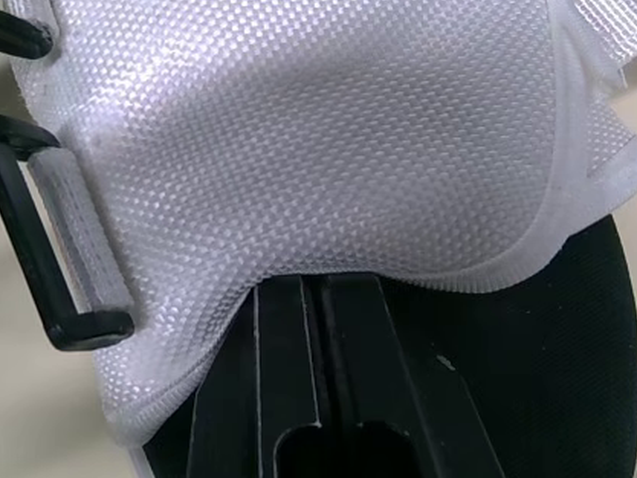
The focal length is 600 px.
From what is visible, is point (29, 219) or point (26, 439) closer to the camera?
point (29, 219)

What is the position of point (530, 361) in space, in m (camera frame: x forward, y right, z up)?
(0.097, 0.033, -0.019)

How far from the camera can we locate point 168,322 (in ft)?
0.271

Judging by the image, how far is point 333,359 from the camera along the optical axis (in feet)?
0.227

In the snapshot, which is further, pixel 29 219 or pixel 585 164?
pixel 585 164

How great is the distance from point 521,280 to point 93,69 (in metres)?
0.074

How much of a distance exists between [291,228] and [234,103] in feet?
0.065

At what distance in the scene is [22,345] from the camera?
108 millimetres

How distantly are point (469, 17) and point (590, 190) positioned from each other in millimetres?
33

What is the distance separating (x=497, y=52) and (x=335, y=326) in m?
0.048

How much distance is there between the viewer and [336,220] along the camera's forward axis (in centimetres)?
8.4

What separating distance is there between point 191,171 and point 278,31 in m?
0.024

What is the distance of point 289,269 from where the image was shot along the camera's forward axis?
84mm

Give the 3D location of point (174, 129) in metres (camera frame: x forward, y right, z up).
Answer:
(0.085, -0.021, 0.016)

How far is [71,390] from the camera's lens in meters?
0.104

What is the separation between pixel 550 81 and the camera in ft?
0.301

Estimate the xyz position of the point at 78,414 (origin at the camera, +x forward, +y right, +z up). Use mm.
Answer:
(103, -43, -31)

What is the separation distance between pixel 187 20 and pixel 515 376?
7.4 cm

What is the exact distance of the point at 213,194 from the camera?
0.085 meters

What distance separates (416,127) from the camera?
3.44 inches
